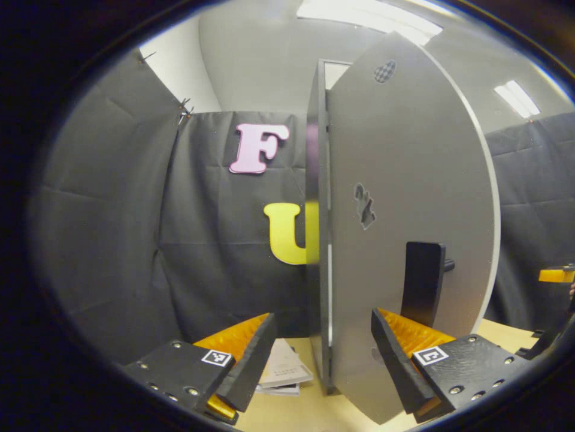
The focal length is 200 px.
the surface at (241,290) z-depth (inches): 34.7
camera range to the surface at (191,128) (inches): 36.6
nearer the camera, the surface at (326,272) or the surface at (190,225): surface at (326,272)
the surface at (200,203) camera distance (inches): 35.5
estimated 3D distance, the surface at (276,281) to the surface at (191,128) (inches): 42.6
